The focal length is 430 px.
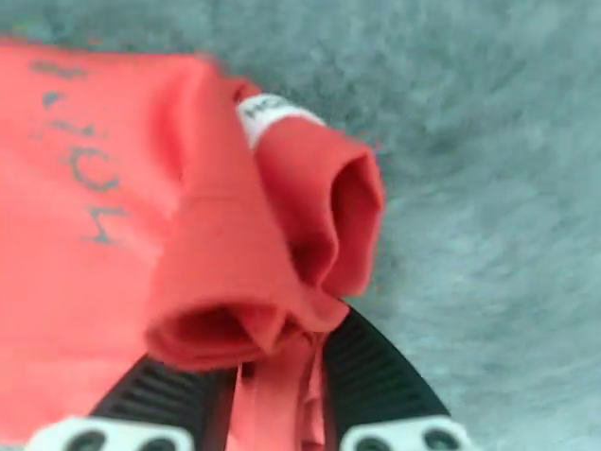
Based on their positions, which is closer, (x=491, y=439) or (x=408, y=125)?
(x=408, y=125)

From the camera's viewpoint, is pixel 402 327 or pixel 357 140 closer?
pixel 357 140

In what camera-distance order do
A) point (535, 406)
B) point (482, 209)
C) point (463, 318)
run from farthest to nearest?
point (535, 406), point (463, 318), point (482, 209)

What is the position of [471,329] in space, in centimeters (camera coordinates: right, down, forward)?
(6.3, 3.8, 15.7)

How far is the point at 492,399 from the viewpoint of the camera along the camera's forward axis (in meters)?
0.179

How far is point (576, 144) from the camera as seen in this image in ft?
0.372

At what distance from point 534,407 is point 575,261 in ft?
0.266

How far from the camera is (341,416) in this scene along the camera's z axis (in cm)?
8.2

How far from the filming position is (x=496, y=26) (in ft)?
0.320

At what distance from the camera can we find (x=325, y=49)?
10.3cm

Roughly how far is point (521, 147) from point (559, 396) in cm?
12.2

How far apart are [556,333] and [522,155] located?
0.078 meters

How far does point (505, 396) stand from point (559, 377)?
22mm

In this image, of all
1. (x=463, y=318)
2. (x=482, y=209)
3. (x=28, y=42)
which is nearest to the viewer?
(x=28, y=42)

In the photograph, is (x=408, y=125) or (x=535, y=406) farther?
(x=535, y=406)

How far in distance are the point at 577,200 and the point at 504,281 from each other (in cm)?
3.4

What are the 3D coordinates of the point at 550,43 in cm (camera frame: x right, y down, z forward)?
(5.9, -4.3, 9.9)

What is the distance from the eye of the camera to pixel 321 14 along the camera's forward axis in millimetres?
99

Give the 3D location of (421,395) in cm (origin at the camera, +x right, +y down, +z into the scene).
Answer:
(2.5, 3.5, 8.6)

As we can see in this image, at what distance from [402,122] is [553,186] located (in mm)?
49

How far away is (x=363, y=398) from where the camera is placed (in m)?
0.087

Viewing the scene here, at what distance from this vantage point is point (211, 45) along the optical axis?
0.104 metres

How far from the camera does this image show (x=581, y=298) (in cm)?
14.5
